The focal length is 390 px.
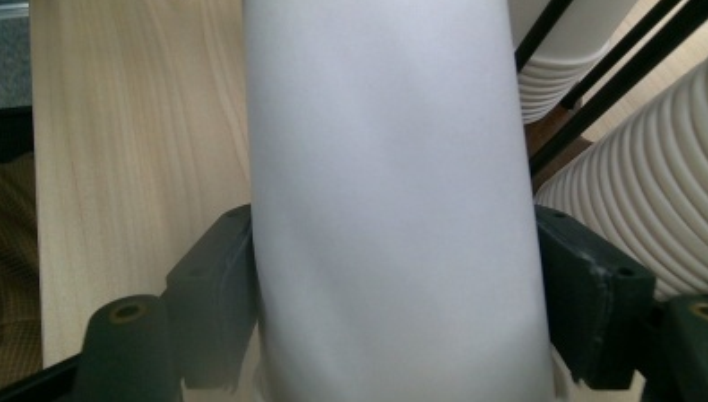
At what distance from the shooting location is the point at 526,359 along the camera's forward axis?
0.060 metres

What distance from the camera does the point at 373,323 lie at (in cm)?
5.6

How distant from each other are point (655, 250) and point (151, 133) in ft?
0.660

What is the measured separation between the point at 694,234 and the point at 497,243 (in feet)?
0.285

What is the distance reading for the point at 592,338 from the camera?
0.060 meters

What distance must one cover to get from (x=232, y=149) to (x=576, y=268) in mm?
154

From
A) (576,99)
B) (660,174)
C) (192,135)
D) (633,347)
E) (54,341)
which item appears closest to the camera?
(633,347)

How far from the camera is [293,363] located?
0.062 metres

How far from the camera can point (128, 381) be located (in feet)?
0.144

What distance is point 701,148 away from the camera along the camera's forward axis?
3.94 inches

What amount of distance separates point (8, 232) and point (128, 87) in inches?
5.19

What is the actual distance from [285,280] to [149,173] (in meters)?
0.137

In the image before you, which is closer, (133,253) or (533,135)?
(133,253)

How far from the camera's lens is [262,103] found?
0.205ft

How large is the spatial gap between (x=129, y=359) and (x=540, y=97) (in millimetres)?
186

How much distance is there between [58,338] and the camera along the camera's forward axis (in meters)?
0.137

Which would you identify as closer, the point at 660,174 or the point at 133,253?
the point at 660,174

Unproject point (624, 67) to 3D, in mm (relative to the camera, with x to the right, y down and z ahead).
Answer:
(79, -39, 112)

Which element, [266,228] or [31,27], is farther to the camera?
[31,27]

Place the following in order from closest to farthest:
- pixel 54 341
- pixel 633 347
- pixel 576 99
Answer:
pixel 633 347, pixel 54 341, pixel 576 99

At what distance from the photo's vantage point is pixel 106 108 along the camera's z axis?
18.2 centimetres

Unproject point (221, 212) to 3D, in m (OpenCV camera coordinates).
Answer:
(-0.057, 0.005, 0.167)

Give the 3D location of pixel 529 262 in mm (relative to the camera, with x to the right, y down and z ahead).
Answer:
(29, 10, 63)
